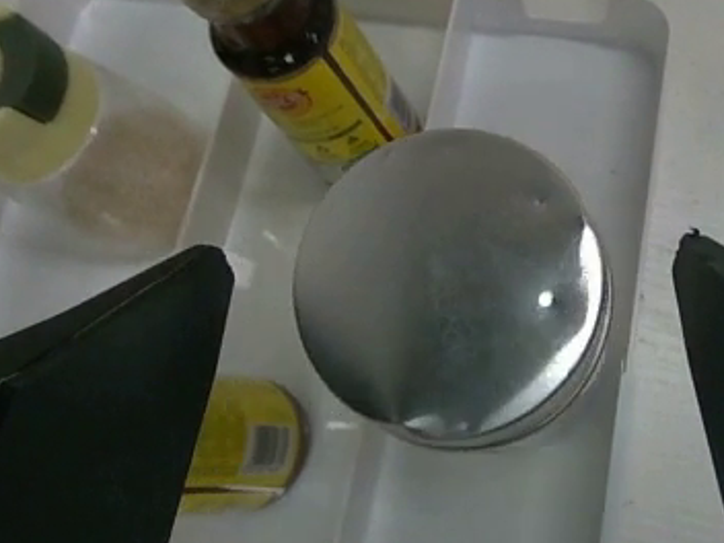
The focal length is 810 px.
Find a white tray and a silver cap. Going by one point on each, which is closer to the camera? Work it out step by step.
White tray: pixel (397, 541), depth ≈ 27.2 cm
Silver cap: pixel (453, 274), depth ≈ 14.4 cm
Compare the depths: 14.4 < 27.2
Closer: silver cap
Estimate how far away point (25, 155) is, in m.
0.237
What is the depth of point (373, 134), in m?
0.266
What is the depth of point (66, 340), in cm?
9.8
